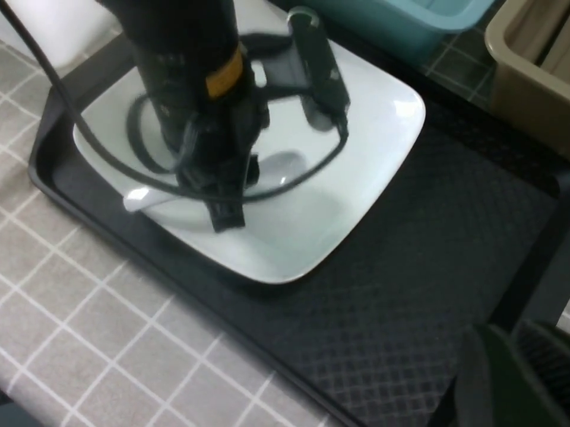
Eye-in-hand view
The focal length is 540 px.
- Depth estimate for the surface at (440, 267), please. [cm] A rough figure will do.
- approximately 43 centimetres
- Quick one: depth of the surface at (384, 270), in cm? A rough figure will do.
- approximately 43 centimetres
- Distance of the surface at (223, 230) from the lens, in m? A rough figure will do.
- approximately 0.39 metres
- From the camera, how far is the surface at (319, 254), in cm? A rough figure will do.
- approximately 41 centimetres
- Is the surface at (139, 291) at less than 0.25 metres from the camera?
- no
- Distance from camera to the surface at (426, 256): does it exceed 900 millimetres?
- no
